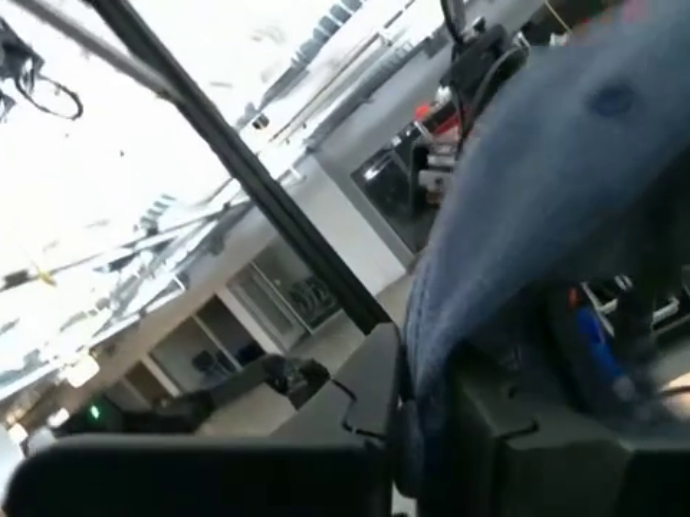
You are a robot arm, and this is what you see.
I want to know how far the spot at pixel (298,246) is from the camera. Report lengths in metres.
0.630 m
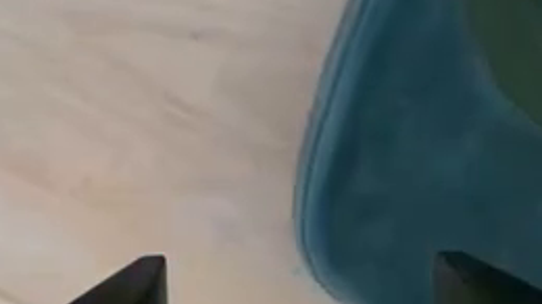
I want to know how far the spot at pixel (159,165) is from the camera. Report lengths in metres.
0.228 m
